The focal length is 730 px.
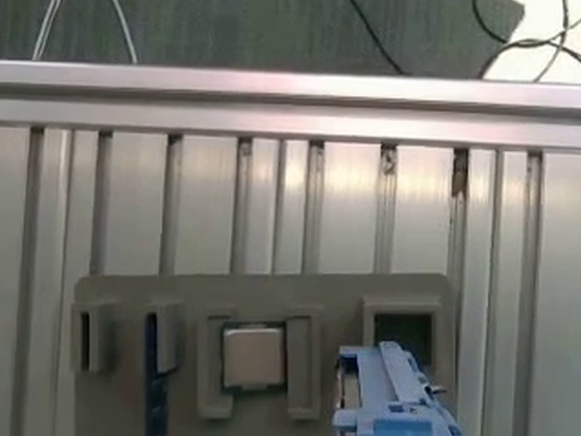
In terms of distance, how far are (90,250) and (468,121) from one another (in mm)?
224

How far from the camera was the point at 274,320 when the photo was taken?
38.9 centimetres

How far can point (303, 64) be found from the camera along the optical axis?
126.1 cm

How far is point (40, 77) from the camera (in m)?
0.425

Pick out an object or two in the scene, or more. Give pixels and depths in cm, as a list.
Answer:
- blue strip [155,416]: 38.2 cm
- small square chip [250,358]: 38.2 cm

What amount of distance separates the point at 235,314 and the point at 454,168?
144 mm

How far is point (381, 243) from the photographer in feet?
1.307

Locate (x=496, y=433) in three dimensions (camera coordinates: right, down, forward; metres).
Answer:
(0.112, 0.117, 0.382)

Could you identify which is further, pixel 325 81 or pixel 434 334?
pixel 325 81

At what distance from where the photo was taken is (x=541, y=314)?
38.2cm

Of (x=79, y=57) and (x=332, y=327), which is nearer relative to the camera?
(x=332, y=327)

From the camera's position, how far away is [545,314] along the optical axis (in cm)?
38.2

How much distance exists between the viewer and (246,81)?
410 millimetres

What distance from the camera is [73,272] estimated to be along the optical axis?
418 mm

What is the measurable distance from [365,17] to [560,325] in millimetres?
960

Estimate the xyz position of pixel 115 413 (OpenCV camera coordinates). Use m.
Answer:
(-0.095, 0.107, 0.401)

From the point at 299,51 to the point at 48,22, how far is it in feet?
1.490

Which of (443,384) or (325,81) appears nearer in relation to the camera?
(443,384)
